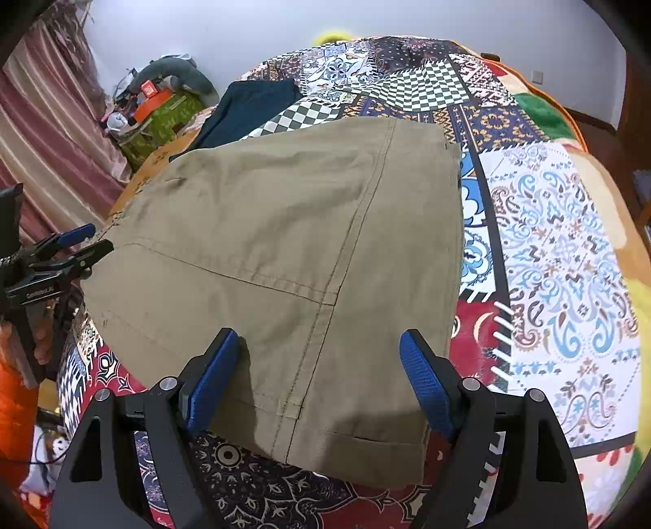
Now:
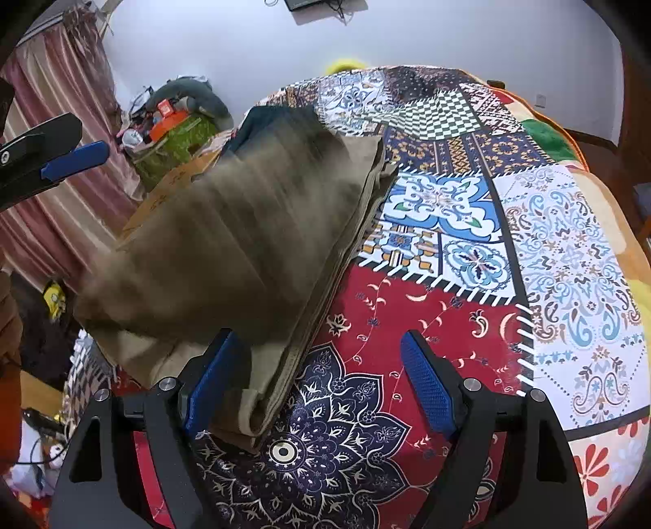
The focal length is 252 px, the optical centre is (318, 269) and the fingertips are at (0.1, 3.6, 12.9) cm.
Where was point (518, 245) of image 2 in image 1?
[504, 230]
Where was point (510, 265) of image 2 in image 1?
[492, 254]
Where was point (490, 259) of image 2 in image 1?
[470, 246]
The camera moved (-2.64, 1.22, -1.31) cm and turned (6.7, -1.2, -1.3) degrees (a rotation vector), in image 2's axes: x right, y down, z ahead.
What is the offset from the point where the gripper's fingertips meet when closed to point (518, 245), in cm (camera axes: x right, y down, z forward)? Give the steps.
Match in image 1: (504, 230)
Lens distortion: noticeable, but triangulation still works here
Without the rotation = (504, 230) rotated by (-6.7, 1.2, 1.3) degrees = (511, 264)
Parallax in y = 264 - 245 = 19 px
Pixels from centre = 264 - 269 = -5 px
Depth = (focal length * move down - pixels from centre * move ahead) / parallax = (252 * 1.22 - (-5) * (-1.31)) / 19 = (307.44 - 6.55) / 19 = 300.89 / 19 = 15.8 cm
Right of the camera: about 16.6 cm
Down from the camera: about -2.0 cm
From the fingertips = (right, down, depth) - fingertips = (16.6, -2.0, 15.8) - (0.1, 3.6, 12.9) = (16.5, -5.6, 2.9) cm
Would closing now pinch that exact spot? no
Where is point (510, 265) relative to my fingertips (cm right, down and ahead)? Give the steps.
Match in image 1: (492, 254)
Lens distortion: too large to triangulate
Depth by eye: about 15.9 cm
Right of the camera: about 15.5 cm
Down from the camera: about -0.3 cm
From the fingertips = (right, down, depth) - fingertips = (15.5, -0.3, 15.9) - (0.1, 3.6, 12.9) = (15.4, -3.9, 3.0) cm
Would closing now pinch that exact spot? no
